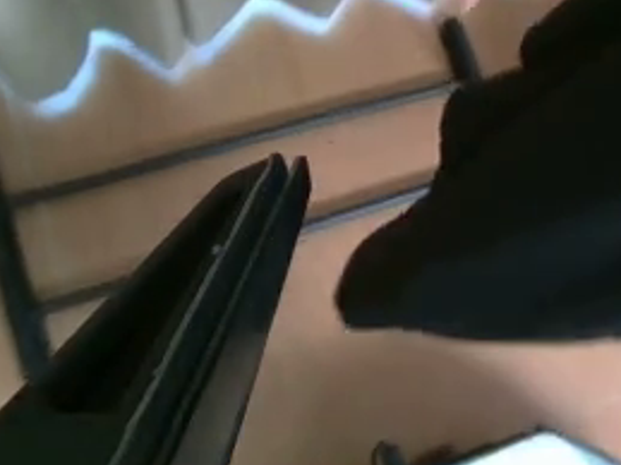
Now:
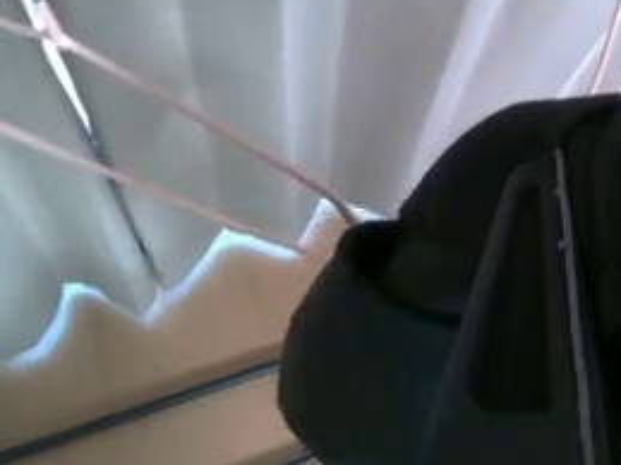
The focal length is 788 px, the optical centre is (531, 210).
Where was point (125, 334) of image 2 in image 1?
[153, 87]
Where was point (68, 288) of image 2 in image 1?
[95, 37]
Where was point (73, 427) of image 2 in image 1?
[107, 171]
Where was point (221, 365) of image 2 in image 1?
[253, 122]
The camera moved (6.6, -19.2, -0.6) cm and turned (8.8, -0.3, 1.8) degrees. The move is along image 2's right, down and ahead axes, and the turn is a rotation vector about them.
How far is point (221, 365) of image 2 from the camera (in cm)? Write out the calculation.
Same point in image 1: (253, 122)
Lens distortion: small
Corrected for the turn = (253, 122) rotated by (-8.8, 0.3, -1.8) degrees = (258, 252)
Parallax in y = 252 − 365 = -113 px
Pixels from centre = 252 − 210 = 42 px
Depth = (focal length × move down − pixels from centre × move ahead) / parallax = (788 × (-19.2) − 42 × (-0.6)) / (-113) = (-15129.6 − (-25.2)) / (-113) = -15104.4 / (-113) = 133.7 cm
